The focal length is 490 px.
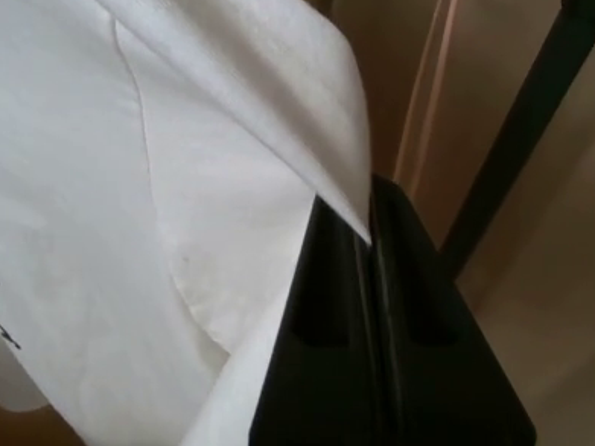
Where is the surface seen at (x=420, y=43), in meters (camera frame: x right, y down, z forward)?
(0.145, -0.212, 0.559)

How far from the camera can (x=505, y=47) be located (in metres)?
0.469

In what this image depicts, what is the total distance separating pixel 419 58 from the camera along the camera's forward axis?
1.878 ft

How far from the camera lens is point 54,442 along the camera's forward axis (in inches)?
41.33

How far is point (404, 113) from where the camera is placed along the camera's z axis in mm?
641

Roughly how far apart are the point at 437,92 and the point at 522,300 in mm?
289

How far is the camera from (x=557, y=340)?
600mm

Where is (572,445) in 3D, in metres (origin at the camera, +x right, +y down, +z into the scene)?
(0.385, 0.311, 0.661)

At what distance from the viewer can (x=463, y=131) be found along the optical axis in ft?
1.867

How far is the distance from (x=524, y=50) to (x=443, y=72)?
11.2 centimetres

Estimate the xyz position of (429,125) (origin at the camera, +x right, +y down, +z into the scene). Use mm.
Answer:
(169, -125, 612)

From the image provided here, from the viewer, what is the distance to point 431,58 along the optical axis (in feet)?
1.830

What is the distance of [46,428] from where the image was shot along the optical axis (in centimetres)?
106.2

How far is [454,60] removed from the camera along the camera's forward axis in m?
0.532
